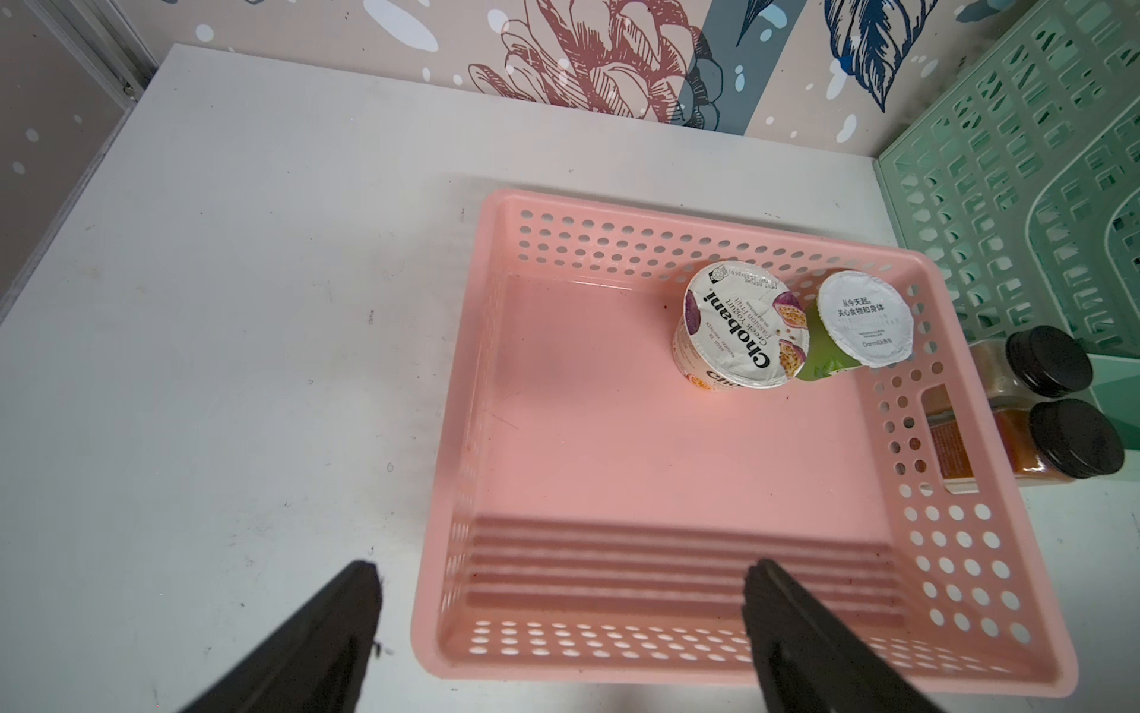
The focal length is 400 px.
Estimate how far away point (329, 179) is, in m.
0.35
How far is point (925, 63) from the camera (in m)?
0.40
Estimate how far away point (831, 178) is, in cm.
44.3
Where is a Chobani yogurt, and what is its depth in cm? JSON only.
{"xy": [742, 330], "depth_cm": 28.4}
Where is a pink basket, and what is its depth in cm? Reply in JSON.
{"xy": [619, 486], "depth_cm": 28.8}
